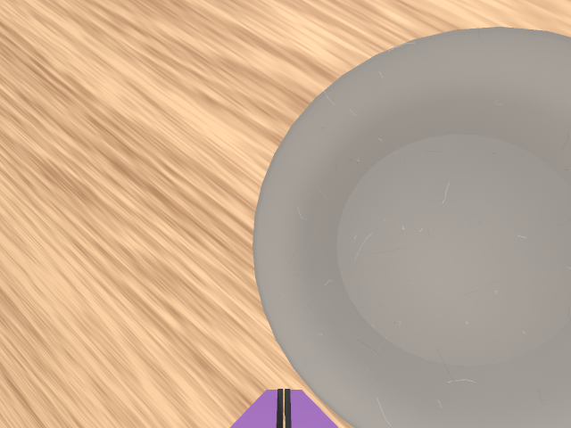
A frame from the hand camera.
The plate at column 428, row 235 sits nineteen centimetres from the camera.
In the depth comparison of the spot at pixel column 367, row 396 and the spot at pixel column 29, row 111, the closer one is the spot at pixel column 367, row 396.
The direct distance between the plate at column 428, row 235 and the spot at pixel column 29, row 380 works out to thirty-four centimetres.
The spot at pixel column 113, row 130 lies at roughly twenty-seven centimetres from the camera.
The spot at pixel column 121, row 193 and the spot at pixel column 232, row 60 differ in depth, and the closer of them is the spot at pixel column 232, row 60.
The spot at pixel column 113, row 130 and the spot at pixel column 121, row 193 are four centimetres apart.
